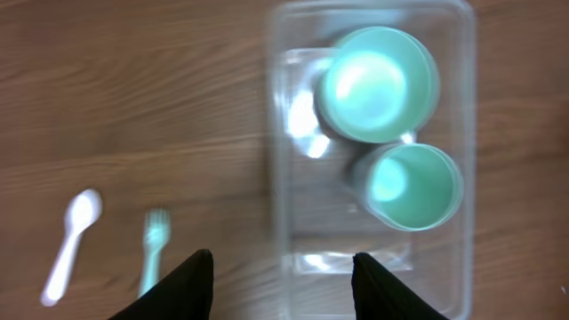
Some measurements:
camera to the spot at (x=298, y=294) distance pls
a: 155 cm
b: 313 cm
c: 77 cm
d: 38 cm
d
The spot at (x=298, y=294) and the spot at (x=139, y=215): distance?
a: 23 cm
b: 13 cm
a
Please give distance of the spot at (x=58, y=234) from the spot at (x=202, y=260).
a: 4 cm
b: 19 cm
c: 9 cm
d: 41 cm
d
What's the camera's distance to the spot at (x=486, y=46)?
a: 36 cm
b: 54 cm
a
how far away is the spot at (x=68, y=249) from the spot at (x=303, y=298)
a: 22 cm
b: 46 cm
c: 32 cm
c
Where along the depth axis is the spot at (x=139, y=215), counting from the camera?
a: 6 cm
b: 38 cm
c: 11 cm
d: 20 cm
b
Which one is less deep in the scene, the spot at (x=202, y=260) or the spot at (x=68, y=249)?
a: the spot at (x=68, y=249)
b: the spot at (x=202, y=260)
b
